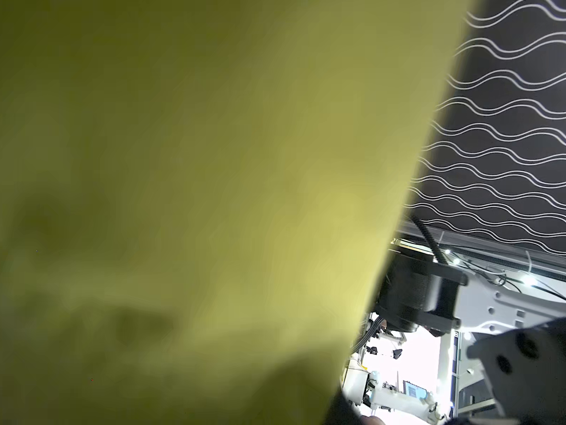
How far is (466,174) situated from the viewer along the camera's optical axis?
0.488m

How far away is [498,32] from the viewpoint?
0.334 meters

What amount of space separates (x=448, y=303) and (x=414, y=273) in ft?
0.137

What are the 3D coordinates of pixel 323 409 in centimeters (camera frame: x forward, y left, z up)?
(6.8, -1.1, -5.0)

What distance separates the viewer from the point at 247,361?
0.494 feet

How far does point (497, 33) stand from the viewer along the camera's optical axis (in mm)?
336

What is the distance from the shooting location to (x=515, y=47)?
33.8 centimetres

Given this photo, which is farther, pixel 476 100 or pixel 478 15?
pixel 476 100

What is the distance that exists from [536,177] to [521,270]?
204mm

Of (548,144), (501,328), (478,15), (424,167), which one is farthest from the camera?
(424,167)

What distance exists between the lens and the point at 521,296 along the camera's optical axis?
0.278m

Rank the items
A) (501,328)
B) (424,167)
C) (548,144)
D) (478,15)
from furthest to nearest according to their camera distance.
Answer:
(424,167) → (548,144) → (478,15) → (501,328)

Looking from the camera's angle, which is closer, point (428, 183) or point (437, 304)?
point (437, 304)

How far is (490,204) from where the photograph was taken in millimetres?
501

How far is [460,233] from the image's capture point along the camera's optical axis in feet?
1.851

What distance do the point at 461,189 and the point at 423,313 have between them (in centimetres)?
34.5

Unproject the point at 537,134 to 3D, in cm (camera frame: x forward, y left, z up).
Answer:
(39.7, -40.3, 11.6)

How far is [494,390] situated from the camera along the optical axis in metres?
0.118

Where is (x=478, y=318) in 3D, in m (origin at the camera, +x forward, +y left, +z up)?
(0.278, -0.213, -0.108)

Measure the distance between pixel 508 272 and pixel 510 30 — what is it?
445 mm

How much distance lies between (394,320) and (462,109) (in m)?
0.354

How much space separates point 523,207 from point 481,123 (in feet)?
0.612
